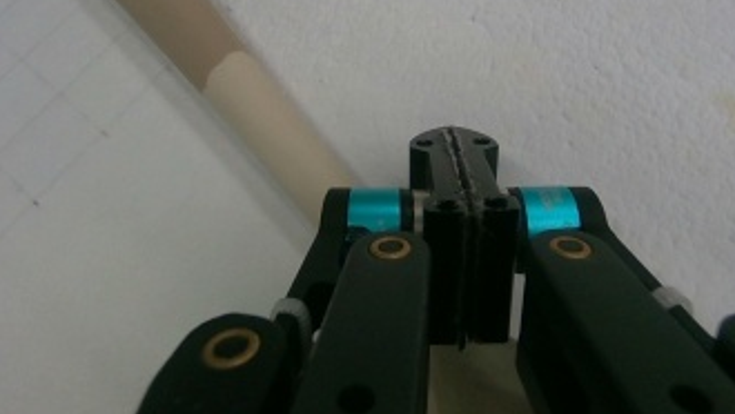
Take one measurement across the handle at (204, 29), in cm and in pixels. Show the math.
Actual size ≈ 1.9 cm
Edges: (170, 57), (223, 14)
Size in the image = √((223 − 170)² + (57 − 14)²) = 68 px
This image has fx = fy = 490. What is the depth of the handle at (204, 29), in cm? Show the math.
Depth = focal length × actual size ÷ size in the image = 490 × 1.9 ÷ 68 = 13.7 cm
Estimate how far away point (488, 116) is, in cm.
11.7
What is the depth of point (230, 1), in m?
0.138
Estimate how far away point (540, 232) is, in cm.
7.3
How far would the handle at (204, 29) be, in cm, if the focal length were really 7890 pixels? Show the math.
Depth = focal length × actual size ÷ size in the image = 7890 × 1.9 ÷ 68 = 220.5 cm
